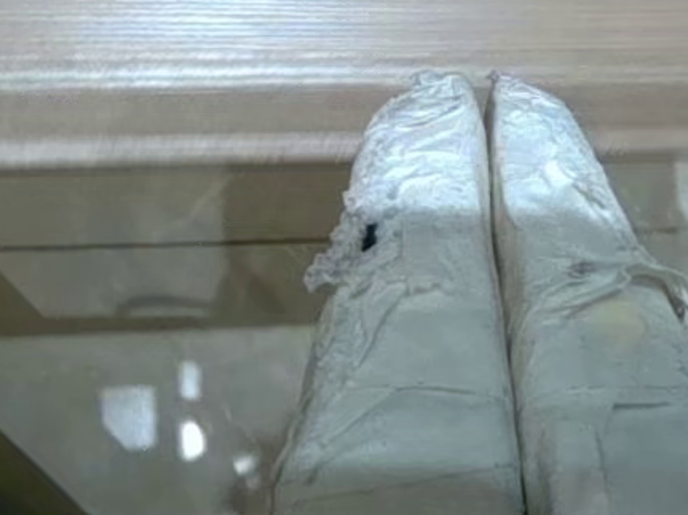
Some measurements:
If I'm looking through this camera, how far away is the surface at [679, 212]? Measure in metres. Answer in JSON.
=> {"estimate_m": 0.726}
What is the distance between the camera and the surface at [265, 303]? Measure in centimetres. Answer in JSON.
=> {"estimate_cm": 70.4}
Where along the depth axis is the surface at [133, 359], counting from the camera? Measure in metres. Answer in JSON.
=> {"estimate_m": 0.697}
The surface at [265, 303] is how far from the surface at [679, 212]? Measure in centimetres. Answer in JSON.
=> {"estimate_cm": 29.8}
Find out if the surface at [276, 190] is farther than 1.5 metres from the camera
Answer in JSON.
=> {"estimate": false}
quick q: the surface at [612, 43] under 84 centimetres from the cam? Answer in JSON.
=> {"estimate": true}
